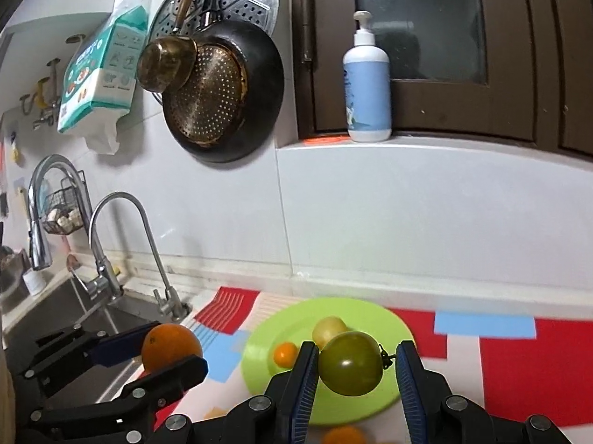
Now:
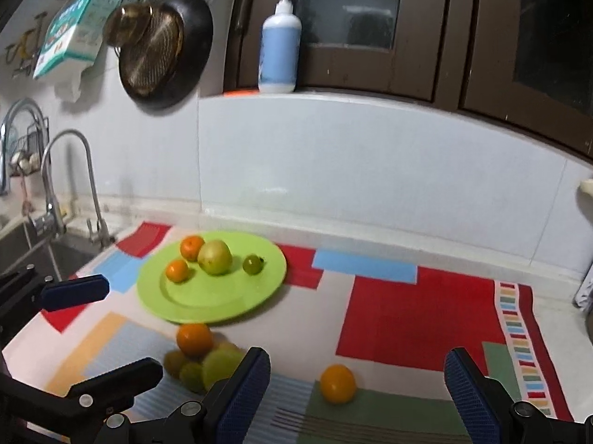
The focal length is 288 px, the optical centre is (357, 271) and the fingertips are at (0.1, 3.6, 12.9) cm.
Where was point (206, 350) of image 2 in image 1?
out of view
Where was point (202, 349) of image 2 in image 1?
out of view
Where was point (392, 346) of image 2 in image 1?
[528, 408]
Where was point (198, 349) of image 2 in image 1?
out of view
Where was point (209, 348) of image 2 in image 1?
out of view
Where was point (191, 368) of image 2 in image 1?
out of view
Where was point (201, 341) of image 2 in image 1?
out of view
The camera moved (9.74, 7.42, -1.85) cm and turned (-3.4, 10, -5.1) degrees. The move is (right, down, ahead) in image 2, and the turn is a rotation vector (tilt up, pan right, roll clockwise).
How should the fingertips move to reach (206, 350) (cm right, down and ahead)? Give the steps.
Same point in image 1: out of view, so can't triangulate
Estimated depth ≈ 24.9 cm
Right of the camera ≈ -14.9 cm
Down from the camera ≈ 7.8 cm
From the fingertips = (right, down, depth) - fingertips = (-14.9, 7.8, 24.9) - (0.1, 3.6, 12.9) = (-15.0, 4.2, 12.0) cm
Between the fingers? no
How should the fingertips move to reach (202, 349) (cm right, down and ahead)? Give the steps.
Same point in image 1: out of view, so can't triangulate
Estimated depth ≈ 24.5 cm
Right of the camera ≈ -15.2 cm
Down from the camera ≈ 7.7 cm
From the fingertips = (right, down, depth) - fingertips = (-15.2, 7.7, 24.5) - (0.1, 3.6, 12.9) = (-15.3, 4.1, 11.6) cm
Between the fingers? no
